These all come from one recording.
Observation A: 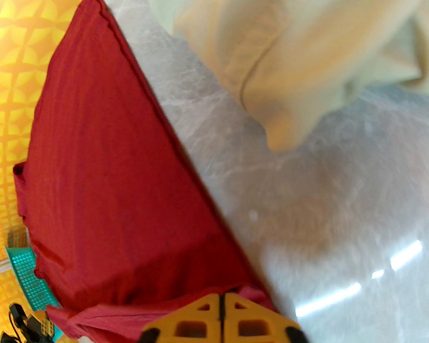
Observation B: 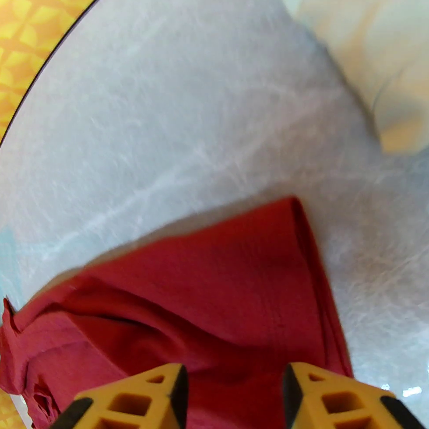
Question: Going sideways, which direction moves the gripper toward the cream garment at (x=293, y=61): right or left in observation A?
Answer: right

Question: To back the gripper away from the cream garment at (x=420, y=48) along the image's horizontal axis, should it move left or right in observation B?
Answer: left

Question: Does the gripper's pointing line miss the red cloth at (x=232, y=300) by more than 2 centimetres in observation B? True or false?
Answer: False.

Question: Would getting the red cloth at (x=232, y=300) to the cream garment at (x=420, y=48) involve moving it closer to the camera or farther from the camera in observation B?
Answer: closer

